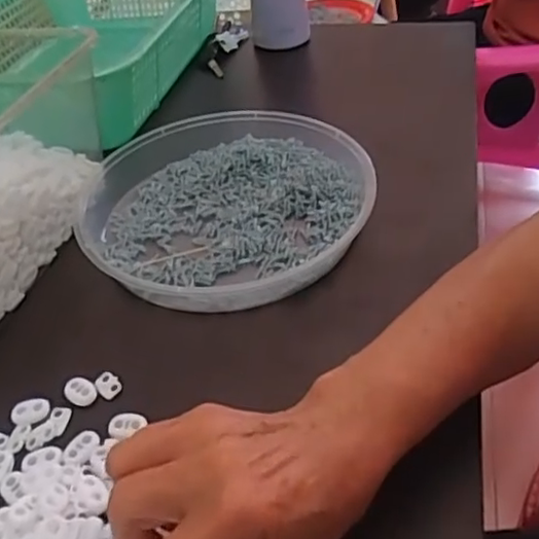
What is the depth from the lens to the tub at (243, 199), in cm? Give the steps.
Opposite edges: (81, 212), (372, 210)
Physical span across the line of sight: about 23.6 cm
Apparent span = sqrt((372 - 81)^2 + (212 - 210)^2) = 291 px
Focal length: about 640 px
Distance = focal length * physical span / apparent span = 640 * 23.6 / 291 = 51.9 cm
